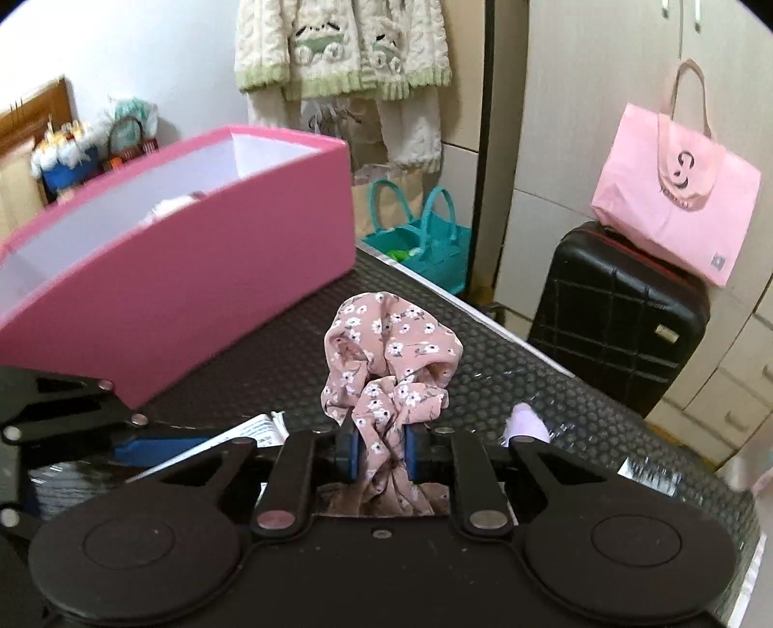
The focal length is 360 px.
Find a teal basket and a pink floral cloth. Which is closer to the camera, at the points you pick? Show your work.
Teal basket: at (436, 243), depth ≈ 93.0 cm
Pink floral cloth: at (393, 361), depth ≈ 13.8 cm
Compare the depths: 13.8 < 93.0
Closer to the camera: pink floral cloth
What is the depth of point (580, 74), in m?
0.527
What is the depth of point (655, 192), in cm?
47.6
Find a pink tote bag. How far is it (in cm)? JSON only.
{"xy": [672, 190], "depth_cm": 45.3}
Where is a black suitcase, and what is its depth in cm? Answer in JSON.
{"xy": [621, 317], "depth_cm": 56.5}
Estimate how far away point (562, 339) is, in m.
0.692
